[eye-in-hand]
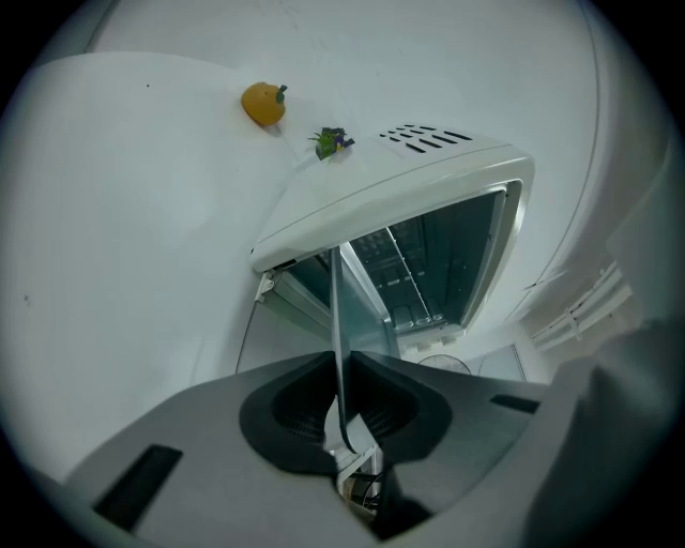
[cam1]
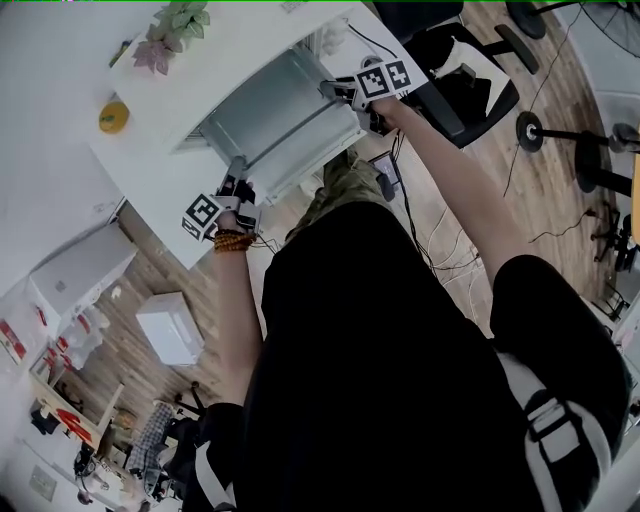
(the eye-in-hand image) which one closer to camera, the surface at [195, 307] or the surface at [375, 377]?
surface at [375, 377]

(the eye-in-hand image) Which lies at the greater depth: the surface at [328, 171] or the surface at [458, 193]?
surface at [328, 171]

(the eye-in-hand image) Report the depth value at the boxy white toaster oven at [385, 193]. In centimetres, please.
9.6

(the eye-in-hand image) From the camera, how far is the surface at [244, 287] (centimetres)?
13.4

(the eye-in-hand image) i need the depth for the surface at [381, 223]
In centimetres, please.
10.6

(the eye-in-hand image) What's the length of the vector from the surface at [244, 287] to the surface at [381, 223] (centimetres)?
12.7

